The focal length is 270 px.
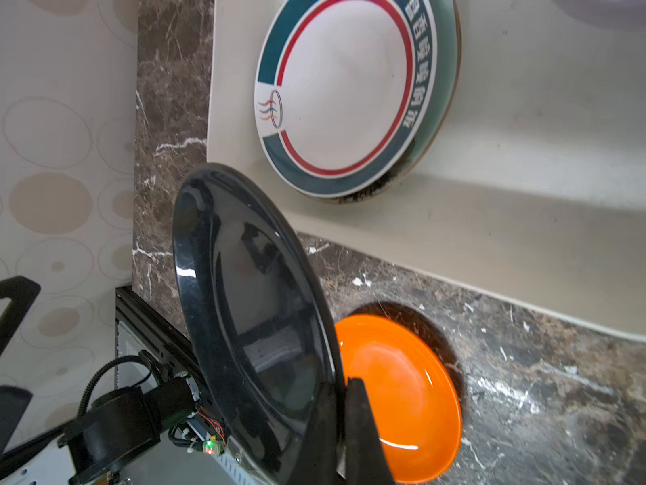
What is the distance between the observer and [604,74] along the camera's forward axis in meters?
0.157

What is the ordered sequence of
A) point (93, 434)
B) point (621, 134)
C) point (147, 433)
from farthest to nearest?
1. point (147, 433)
2. point (93, 434)
3. point (621, 134)

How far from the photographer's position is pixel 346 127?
0.797 ft

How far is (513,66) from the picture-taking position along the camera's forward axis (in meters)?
0.183

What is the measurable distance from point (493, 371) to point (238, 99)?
33.1 centimetres

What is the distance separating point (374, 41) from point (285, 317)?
0.217m

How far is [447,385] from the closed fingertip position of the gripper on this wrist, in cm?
17.0

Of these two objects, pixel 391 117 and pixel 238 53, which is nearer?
pixel 391 117

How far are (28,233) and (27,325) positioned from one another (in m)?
0.166

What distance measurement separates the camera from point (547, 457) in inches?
7.75

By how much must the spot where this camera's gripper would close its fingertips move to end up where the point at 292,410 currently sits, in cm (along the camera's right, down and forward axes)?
(-2.0, 2.7, 4.1)

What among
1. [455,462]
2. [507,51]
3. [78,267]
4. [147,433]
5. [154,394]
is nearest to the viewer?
[507,51]

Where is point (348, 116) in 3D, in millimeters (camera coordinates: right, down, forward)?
(24, -106, 241)

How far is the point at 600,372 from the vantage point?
17.4 cm

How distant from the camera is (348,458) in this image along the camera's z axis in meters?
0.062

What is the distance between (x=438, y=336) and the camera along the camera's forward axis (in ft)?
0.780

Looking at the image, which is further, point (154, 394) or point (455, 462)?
point (154, 394)

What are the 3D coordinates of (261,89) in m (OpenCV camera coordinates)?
(-0.062, -0.145, 0.280)

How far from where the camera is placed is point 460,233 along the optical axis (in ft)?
0.706

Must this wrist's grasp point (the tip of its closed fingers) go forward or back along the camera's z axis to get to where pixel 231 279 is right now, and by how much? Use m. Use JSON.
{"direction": "forward", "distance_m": 0.058}

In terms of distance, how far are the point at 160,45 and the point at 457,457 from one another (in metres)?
0.641

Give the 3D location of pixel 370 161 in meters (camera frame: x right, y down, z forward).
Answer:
(0.040, -0.064, 0.226)

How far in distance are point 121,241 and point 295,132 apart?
54.2cm

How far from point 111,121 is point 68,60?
3.79 inches

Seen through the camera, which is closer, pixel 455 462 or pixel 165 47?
pixel 455 462

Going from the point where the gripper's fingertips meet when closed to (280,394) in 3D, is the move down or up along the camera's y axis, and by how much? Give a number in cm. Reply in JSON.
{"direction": "down", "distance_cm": 2.4}

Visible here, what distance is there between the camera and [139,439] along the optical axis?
14.70 inches
